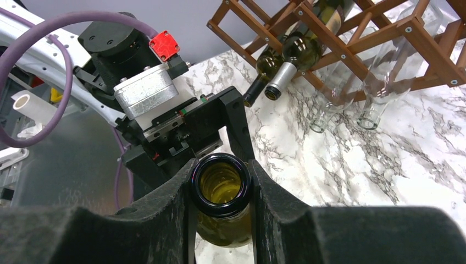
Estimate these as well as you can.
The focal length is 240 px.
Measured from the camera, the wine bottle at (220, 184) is 13 centimetres away.
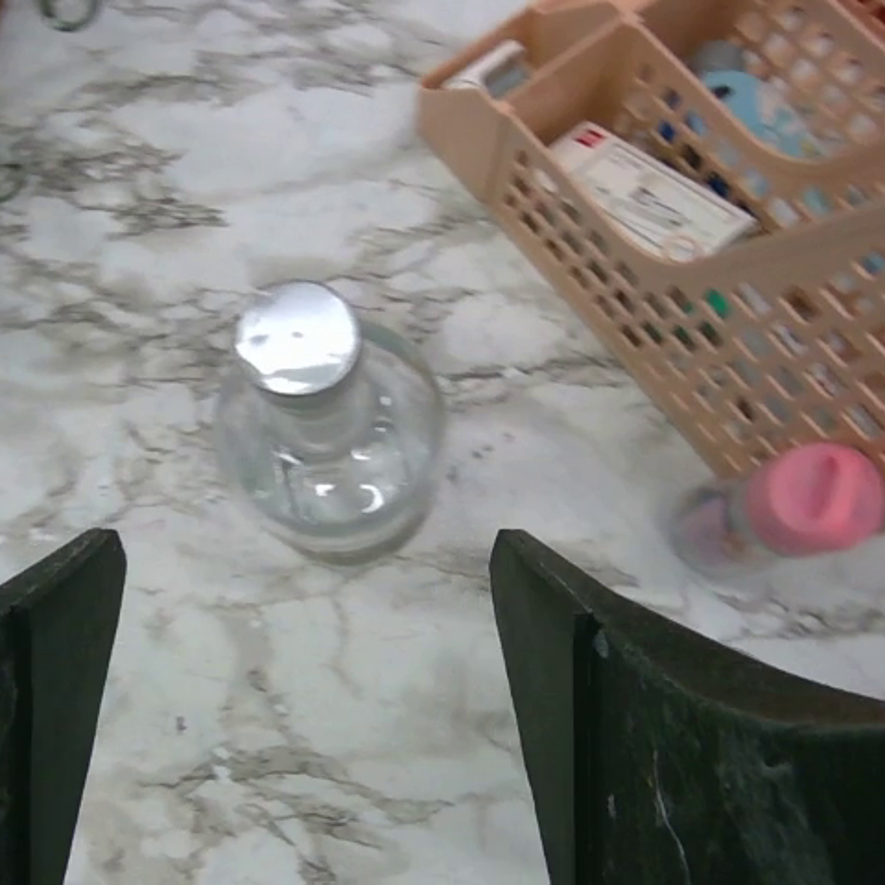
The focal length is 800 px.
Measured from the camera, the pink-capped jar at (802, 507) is 30 centimetres away.
